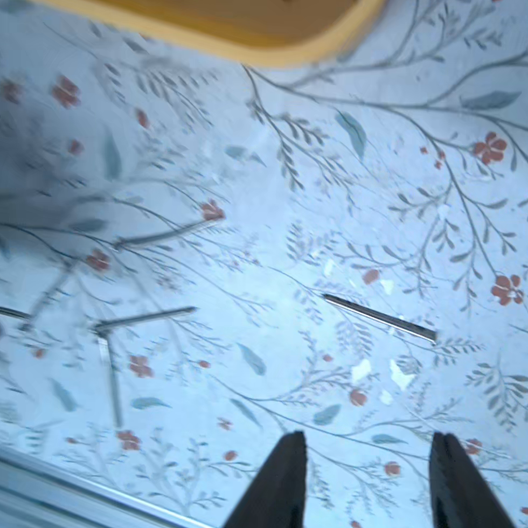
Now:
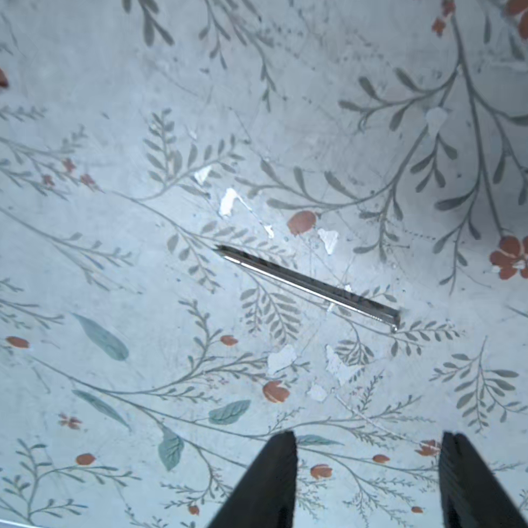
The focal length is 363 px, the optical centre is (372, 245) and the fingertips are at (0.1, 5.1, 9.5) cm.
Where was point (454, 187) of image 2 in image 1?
[460, 248]
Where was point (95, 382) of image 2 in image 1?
[244, 392]
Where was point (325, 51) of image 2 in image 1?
[379, 183]
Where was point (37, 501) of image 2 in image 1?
[194, 494]
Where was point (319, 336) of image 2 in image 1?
[384, 352]
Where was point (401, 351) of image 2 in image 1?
[441, 362]
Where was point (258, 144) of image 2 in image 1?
[345, 234]
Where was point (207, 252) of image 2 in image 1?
[316, 298]
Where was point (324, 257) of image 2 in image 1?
[385, 297]
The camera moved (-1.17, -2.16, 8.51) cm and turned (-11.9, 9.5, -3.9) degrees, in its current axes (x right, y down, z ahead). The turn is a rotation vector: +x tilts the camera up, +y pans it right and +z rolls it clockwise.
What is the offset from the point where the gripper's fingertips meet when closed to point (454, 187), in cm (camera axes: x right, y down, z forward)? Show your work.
Match in image 1: (460, 248)
Lens distortion: small
Without the rotation = (460, 248) rotated by (11.9, -9.5, 3.9) degrees = (401, 176)
Parallax in x = 401 - 454 = -53 px
Pixels from centre = 401 - 372 = 29 px
Depth = (focal length * move right - pixels from centre * move ahead) / parallax = (363 * (-1.17) - 29 * 8.51) / (-53) = (-424.71 - 246.79) / (-53) = -671.5 / (-53) = 12.7 cm
Right of the camera = (x - centre x) * depth / focal length = (454 - 372) * 12.7 / 363 = 2.9 cm
Down from the camera = (y - centre y) * depth / focal length = (187 - 245) * 12.7 / 363 = -2.0 cm
From the fingertips = (right, down, depth) - fingertips = (2.9, -2.0, 12.7) - (0.1, 5.1, 9.5) = (2.8, -7.1, 3.2) cm
Between the fingers? no
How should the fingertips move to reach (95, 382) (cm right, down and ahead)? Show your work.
Match in image 1: (244, 392)
Lens distortion: small
Without the rotation = (244, 392) rotated by (11.9, -9.5, 3.9) degrees = (174, 307)
Parallax in x = 174 - 95 = 79 px
Pixels from centre = 174 - 372 = -198 px
Depth = (focal length * move right - pixels from centre * move ahead) / parallax = (363 * (-1.17) - (-198) * 8.51) / 79 = (-424.71 - (-1684.98)) / 79 = 1260.27 / 79 = 16.0 cm
Right of the camera: about -12.3 cm
Down from the camera: about 5.6 cm
From the fingertips = (right, down, depth) - fingertips = (-12.3, 5.6, 16.0) - (0.1, 5.1, 9.5) = (-12.4, 0.5, 6.5) cm
Between the fingers? no
